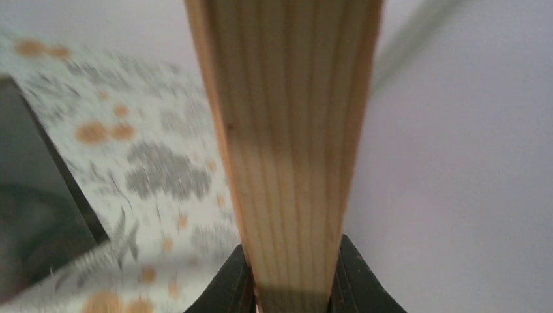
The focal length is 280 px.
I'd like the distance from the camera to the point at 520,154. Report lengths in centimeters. Maybe 25.3 centimetres.
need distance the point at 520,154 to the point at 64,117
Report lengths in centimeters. roughly 55.6 centimetres
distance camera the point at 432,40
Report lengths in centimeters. 37.8 centimetres or so.
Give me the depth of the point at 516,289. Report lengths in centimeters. Its depth is about 23.9 centimetres.
